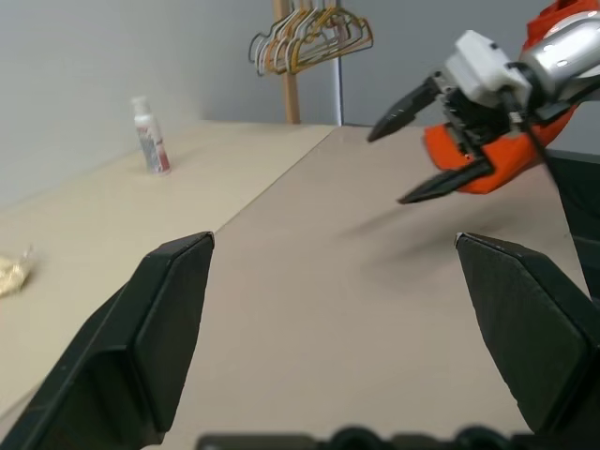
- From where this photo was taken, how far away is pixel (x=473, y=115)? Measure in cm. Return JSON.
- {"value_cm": 29.7}
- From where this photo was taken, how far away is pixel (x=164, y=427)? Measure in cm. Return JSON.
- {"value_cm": 7.0}
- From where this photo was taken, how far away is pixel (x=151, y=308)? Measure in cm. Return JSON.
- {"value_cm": 6.5}
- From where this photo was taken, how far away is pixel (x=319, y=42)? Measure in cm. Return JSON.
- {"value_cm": 75.9}
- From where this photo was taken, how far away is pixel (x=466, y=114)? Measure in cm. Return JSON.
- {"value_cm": 29.8}
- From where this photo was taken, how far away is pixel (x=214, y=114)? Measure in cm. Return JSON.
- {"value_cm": 94.0}
